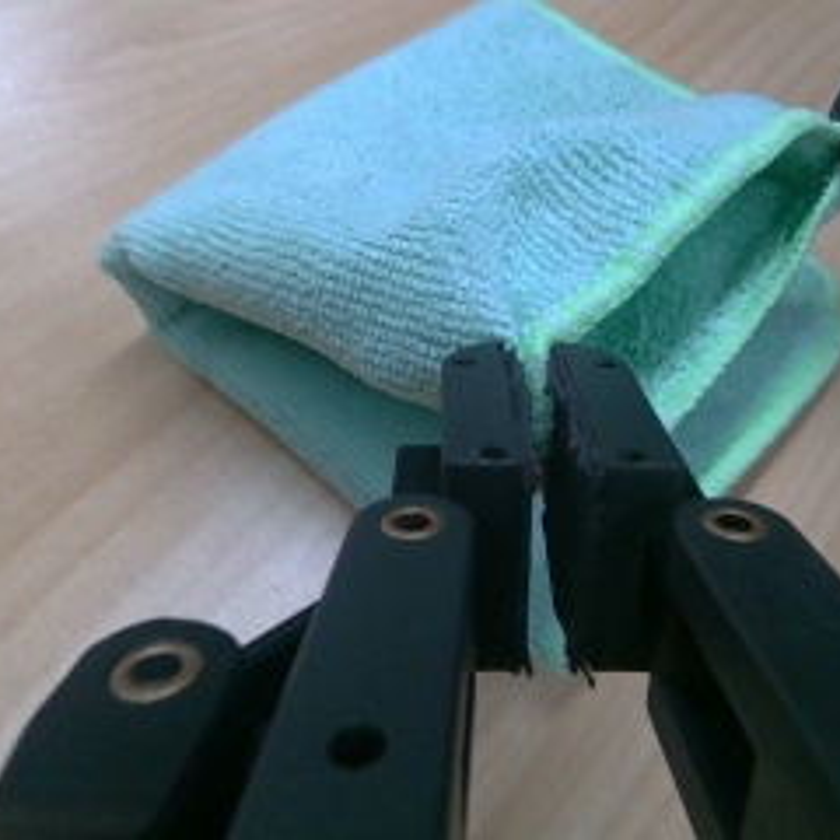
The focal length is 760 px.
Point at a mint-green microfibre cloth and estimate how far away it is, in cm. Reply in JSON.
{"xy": [502, 190], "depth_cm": 12.5}
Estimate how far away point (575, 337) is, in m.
0.112
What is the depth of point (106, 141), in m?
0.198
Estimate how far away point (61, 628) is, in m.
0.139
